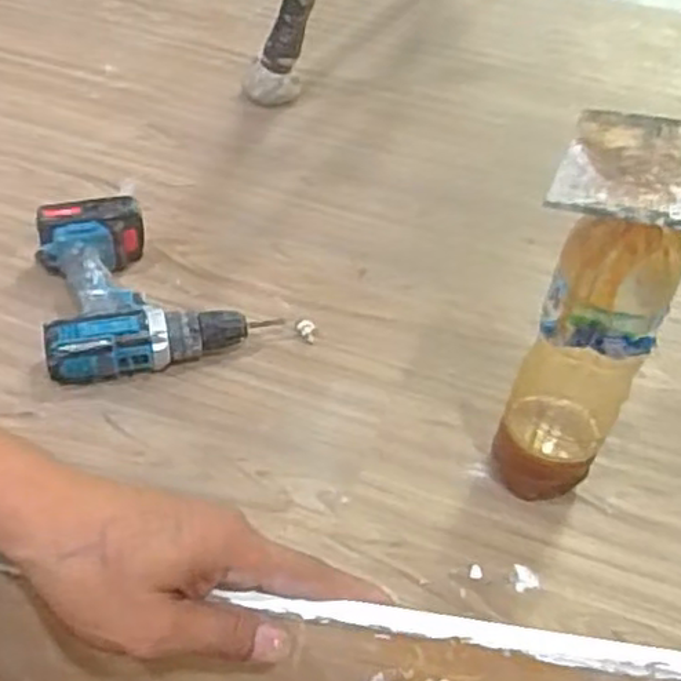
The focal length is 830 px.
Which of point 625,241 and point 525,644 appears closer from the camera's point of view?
point 525,644

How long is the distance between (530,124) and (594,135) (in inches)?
24.99

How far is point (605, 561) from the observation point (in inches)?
27.17

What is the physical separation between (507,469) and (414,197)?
17.23 inches

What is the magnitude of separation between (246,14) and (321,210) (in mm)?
467

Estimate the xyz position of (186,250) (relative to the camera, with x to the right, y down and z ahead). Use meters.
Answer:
(-0.171, -0.100, 0.925)

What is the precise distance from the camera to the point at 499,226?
1.011 meters

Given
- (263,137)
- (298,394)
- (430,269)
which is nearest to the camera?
(298,394)

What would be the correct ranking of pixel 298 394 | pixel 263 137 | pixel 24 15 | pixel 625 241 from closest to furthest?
pixel 625 241, pixel 298 394, pixel 263 137, pixel 24 15

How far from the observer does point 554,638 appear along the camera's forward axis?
0.354 meters

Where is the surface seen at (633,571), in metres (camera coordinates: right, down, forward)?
(0.241, 0.191, 0.685)

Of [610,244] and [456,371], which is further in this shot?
[456,371]

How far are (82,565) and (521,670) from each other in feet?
0.636

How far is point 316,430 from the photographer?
0.763m

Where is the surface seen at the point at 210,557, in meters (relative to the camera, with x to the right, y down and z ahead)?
(-0.053, 0.089, 0.333)

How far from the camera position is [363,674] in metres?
0.375

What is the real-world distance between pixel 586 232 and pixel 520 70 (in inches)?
30.51

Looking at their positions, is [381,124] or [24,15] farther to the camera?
[24,15]

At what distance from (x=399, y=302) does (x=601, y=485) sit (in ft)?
0.945

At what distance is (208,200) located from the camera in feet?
3.261

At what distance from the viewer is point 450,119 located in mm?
1177

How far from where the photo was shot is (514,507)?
2.384 feet

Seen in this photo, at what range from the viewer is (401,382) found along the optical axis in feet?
2.688
